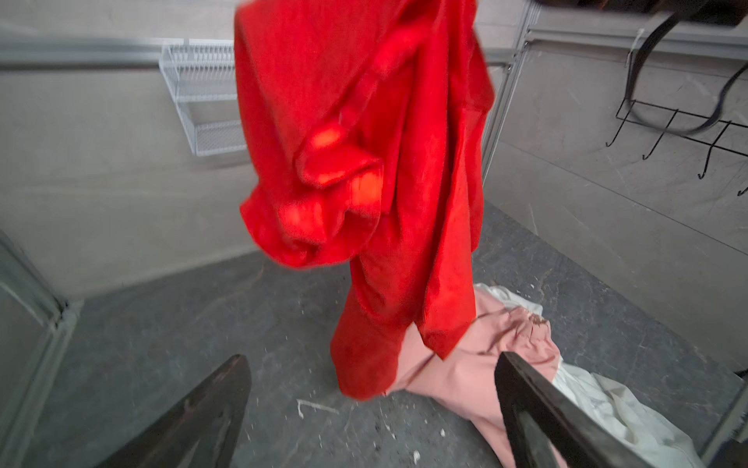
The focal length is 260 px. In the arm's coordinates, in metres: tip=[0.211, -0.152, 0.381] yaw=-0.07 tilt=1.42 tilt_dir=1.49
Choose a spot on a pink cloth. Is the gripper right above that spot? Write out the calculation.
Pink cloth: pixel (456, 381)
Where the gripper would land: below the image
Error right in the image ≈ 0.134 m
Error up in the image ≈ 0.133 m
Image right, in the arm's axes = (cos(yaw), sin(yaw)) = (cos(-0.07), sin(-0.07)) = (0.998, -0.070)
Image up, in the arm's axes = (-sin(yaw), cos(yaw)) = (0.070, 0.998)
Move = error right × image right + error up × image up = 0.134 × (0.998, -0.070) + 0.133 × (0.070, 0.998) = (0.143, 0.123) m
Goal = tip + move = (0.211, -0.152) + (0.143, 0.123) = (0.354, -0.029) m
Distance to move = √(0.143² + 0.123²) = 0.189 m
Lined up (within 0.02 m)? 0.189 ≥ 0.02, so no
